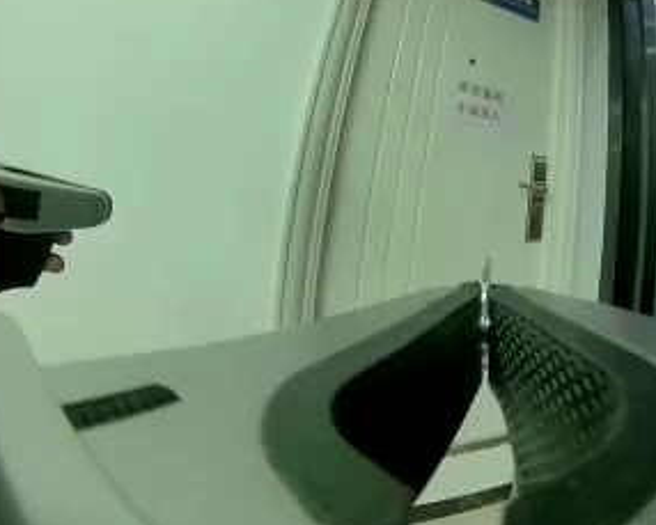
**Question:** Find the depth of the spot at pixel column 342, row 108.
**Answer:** 99.7 cm

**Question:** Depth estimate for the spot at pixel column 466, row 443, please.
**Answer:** 126.4 cm

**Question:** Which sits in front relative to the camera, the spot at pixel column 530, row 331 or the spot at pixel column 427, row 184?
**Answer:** the spot at pixel column 530, row 331

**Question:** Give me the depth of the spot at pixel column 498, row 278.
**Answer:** 117.2 cm

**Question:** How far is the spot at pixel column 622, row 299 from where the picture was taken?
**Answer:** 109.8 cm

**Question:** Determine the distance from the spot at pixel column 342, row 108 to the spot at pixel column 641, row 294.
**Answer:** 129.9 cm

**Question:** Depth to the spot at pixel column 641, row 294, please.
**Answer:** 101.7 cm

